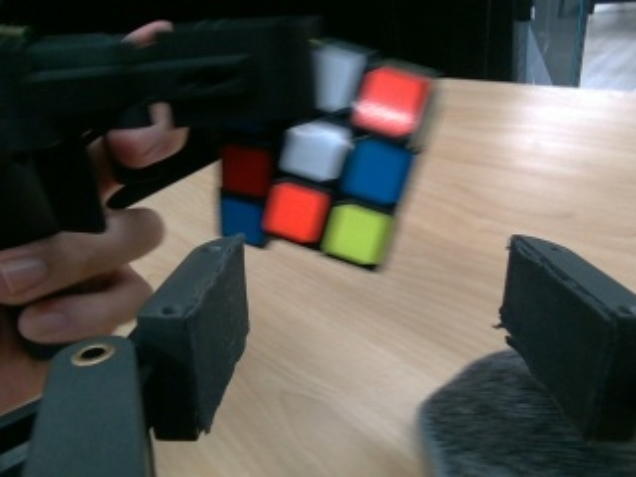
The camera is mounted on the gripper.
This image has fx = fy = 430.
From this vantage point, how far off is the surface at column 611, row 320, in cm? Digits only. 6.5
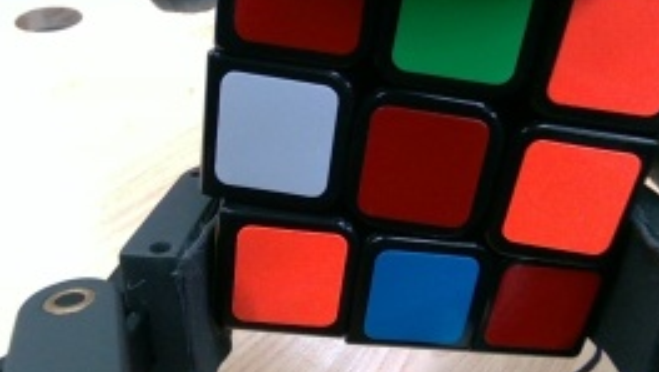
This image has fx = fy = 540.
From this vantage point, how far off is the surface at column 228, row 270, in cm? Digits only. 8.4
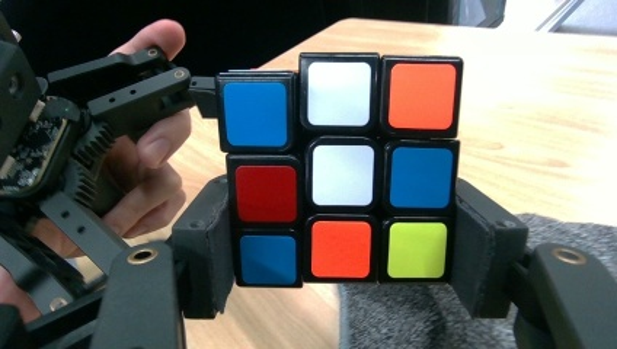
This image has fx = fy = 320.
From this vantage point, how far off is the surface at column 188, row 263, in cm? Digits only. 6.9
